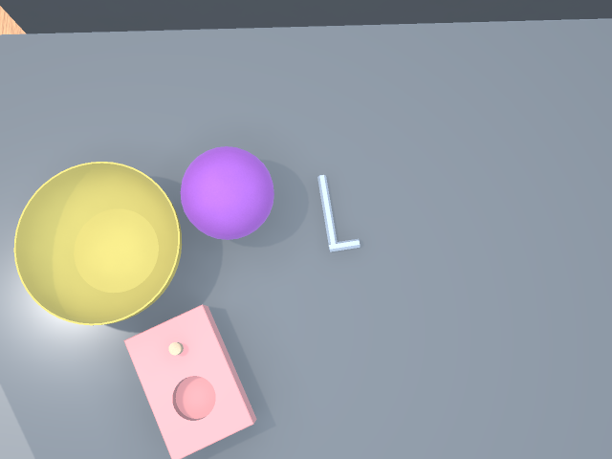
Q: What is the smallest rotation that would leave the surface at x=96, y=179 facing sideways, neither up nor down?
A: roughly 27 deg
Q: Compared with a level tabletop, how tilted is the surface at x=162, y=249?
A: roughly 37 deg
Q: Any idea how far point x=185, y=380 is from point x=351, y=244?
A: roughly 13.3 cm
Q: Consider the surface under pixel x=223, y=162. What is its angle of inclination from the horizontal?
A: roughly 27 deg
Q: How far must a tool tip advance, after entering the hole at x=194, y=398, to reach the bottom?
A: roughly 0.9 cm
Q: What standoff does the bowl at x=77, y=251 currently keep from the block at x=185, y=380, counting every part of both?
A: roughly 1.1 cm
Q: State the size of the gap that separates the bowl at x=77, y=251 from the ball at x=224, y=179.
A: roughly 0.4 cm
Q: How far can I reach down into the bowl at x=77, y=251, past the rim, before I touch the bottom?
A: roughly 3.7 cm
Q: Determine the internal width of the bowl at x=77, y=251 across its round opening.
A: roughly 9.5 cm
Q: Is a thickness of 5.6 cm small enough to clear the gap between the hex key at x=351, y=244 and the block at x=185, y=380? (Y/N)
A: Y
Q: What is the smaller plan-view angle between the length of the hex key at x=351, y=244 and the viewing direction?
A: roughly 7 deg
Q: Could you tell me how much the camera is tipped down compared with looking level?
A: roughly 80 deg
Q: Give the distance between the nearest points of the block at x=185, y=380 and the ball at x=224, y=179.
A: roughly 4.1 cm
